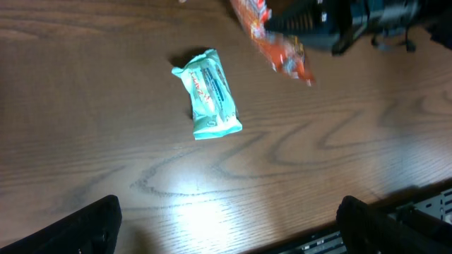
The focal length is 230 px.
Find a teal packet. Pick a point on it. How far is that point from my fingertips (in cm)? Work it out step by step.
Where the fingertips would meet: pixel (225, 208), depth ≈ 9.5 cm
Teal packet: pixel (201, 75), depth ≈ 30.0 cm
Forward = object depth - fingertip depth = 30.0 - 9.5 = 20.5 cm
Right of the fingertips ≈ -3.4 cm
Down from the fingertips ≈ -10.2 cm
Straight-line distance = √(forward² + right² + down²) = √(20.5² + (-3.4)² + (-10.2)²) = 23.1 cm
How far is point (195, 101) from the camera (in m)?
0.310
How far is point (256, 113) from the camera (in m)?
0.371
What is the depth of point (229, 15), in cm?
34.2
